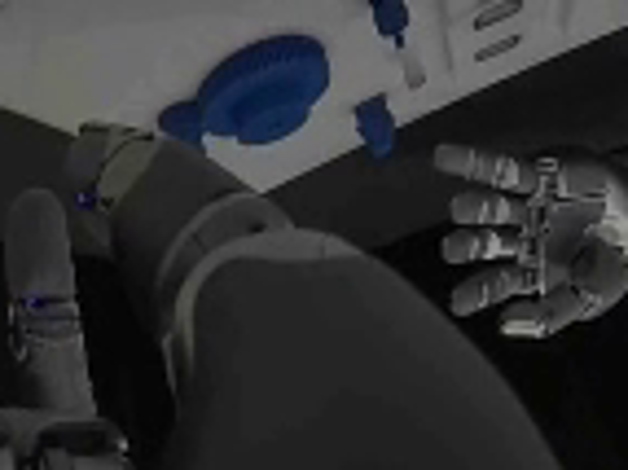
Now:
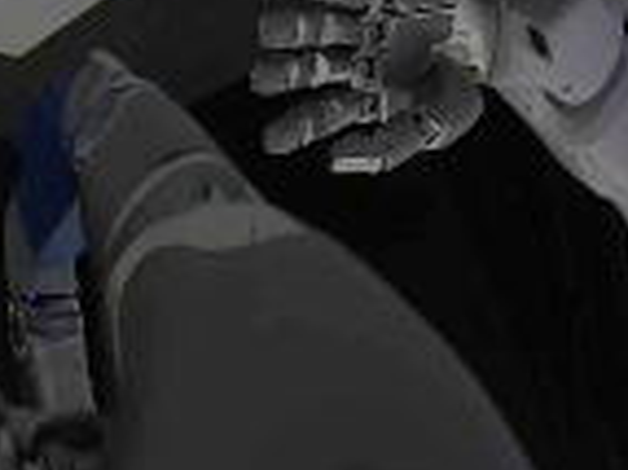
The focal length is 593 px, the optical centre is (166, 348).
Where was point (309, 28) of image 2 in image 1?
[488, 209]
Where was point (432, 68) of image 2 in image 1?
[586, 247]
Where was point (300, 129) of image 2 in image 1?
[478, 295]
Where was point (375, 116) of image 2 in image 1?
[535, 288]
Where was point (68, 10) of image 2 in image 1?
[292, 174]
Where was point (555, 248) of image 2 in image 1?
out of view
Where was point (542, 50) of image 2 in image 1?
out of view
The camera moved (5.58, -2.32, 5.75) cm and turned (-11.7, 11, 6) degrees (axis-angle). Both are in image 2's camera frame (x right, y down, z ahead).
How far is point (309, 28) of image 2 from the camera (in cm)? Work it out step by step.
Match in image 1: (488, 209)
Lens distortion: too large to triangulate
Depth ≈ 32.5 cm
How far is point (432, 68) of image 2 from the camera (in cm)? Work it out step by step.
Match in image 1: (586, 247)
Lens distortion: too large to triangulate
Depth ≈ 34.8 cm
